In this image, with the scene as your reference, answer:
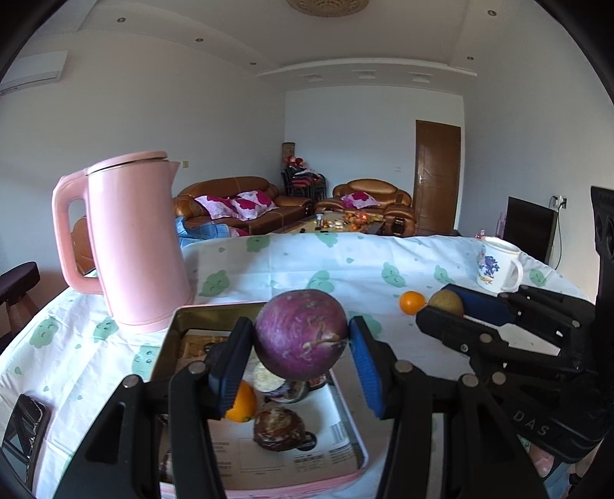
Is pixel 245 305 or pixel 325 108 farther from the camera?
pixel 325 108

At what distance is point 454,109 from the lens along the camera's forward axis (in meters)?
2.915

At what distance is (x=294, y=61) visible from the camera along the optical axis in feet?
9.118

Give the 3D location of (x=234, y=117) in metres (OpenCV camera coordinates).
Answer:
(-1.012, -2.225, 2.994)

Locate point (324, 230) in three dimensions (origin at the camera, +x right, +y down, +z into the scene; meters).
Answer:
(0.200, -0.260, 1.906)

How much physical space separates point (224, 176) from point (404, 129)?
10.571ft

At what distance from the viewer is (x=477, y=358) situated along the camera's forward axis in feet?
0.269

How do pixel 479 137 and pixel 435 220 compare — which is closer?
pixel 479 137

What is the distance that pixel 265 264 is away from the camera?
40.5cm

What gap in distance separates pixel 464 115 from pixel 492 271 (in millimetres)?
4500

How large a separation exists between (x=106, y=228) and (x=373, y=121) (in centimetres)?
454.5

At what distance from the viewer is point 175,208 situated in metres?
2.213

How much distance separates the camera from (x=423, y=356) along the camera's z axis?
230 millimetres

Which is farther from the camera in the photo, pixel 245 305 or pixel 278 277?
pixel 278 277

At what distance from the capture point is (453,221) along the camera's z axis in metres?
3.646

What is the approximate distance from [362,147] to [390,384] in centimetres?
450.8

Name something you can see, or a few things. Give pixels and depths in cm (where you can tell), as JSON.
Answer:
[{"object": "purple fruit", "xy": [301, 334], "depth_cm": 9.8}, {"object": "dark phone-like slab", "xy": [23, 430]}, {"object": "table", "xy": [345, 265], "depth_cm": 42.6}]

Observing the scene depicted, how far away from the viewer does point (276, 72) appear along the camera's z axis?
3.052m
